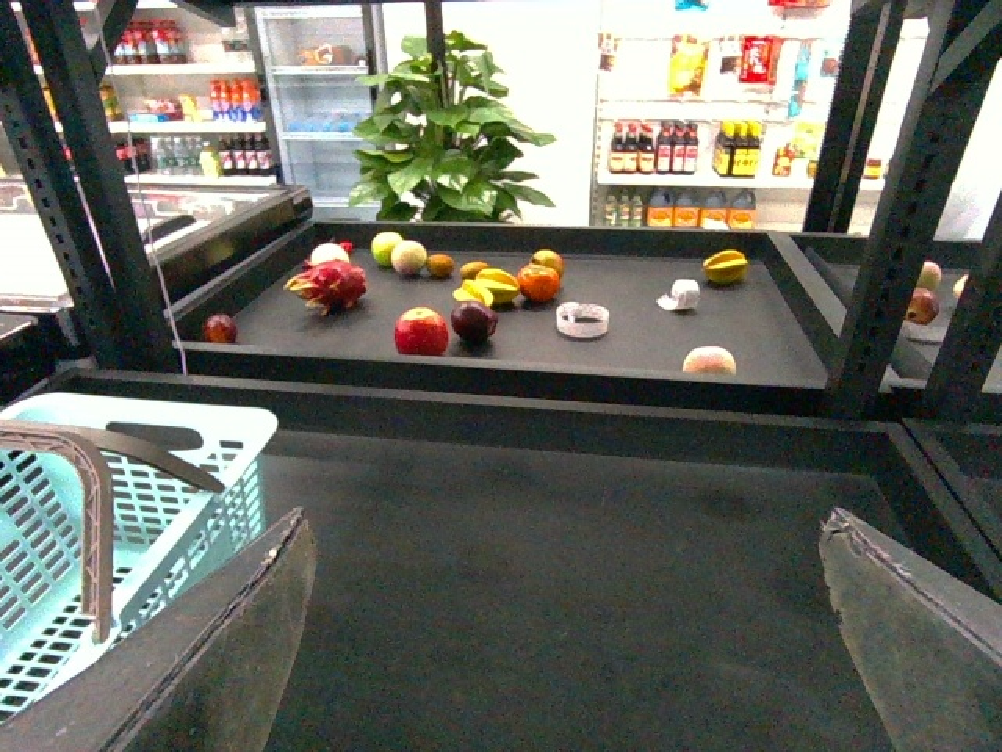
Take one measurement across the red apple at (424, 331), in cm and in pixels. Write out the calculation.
Physical size ≈ 9.2 cm
Edge pixels: (395, 331), (448, 331)
Apparent size = 448 - 395 = 53 px
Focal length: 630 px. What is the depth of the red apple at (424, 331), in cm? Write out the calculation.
Distance = focal length * physical size / apparent size = 630 * 9.2 / 53 = 109.4 cm
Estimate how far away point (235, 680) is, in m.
0.07
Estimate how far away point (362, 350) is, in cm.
111.6
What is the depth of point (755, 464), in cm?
80.6
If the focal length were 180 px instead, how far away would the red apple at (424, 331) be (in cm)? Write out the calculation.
Distance = focal length * physical size / apparent size = 180 * 9.2 / 53 = 31.2 cm
